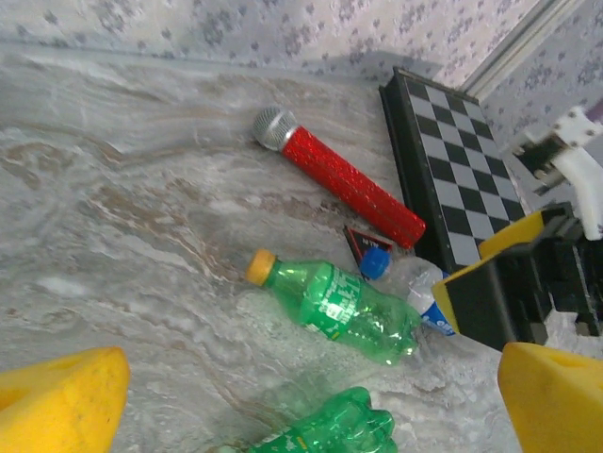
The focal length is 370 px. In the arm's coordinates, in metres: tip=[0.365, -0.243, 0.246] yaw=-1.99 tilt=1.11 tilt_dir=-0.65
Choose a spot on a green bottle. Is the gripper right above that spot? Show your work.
Green bottle: at (346, 427)
Where the gripper would land: (180, 441)
Offset right in the image ~ 0.103 m
Offset up in the image ~ 0.009 m
Image right, in the arm's axes = (cos(yaw), sin(yaw)) = (cos(-1.99), sin(-1.99)) = (-0.407, -0.913)
Image up, in the arm's axes = (-sin(yaw), cos(yaw)) = (0.913, -0.407)
Move = offset right * image right + offset up * image up = 0.103 * (-0.407, -0.913) + 0.009 * (0.913, -0.407) = (-0.034, -0.098) m
New position = tip + move = (0.365, -0.243) + (-0.034, -0.098) = (0.331, -0.341) m
Length of the move = sqrt((-0.034)**2 + (-0.098)**2) = 0.104 m
Lined up (within 0.02 m)? 0.104 >= 0.02, so no
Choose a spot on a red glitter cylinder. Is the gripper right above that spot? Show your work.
Red glitter cylinder: at (304, 150)
Where the gripper would land: (180, 441)
Offset right in the image ~ 0.072 m
Offset up in the image ~ 0.278 m
Image right, in the arm's axes = (cos(yaw), sin(yaw)) = (cos(-1.99), sin(-1.99)) = (-0.407, -0.913)
Image up, in the arm's axes = (-sin(yaw), cos(yaw)) = (0.913, -0.407)
Move = offset right * image right + offset up * image up = 0.072 * (-0.407, -0.913) + 0.278 * (0.913, -0.407) = (0.225, -0.179) m
New position = tip + move = (0.365, -0.243) + (0.225, -0.179) = (0.590, -0.422) m
Length of the move = sqrt(0.225**2 + (-0.179)**2) = 0.288 m
Lined up (within 0.02 m)? 0.288 >= 0.02, so no
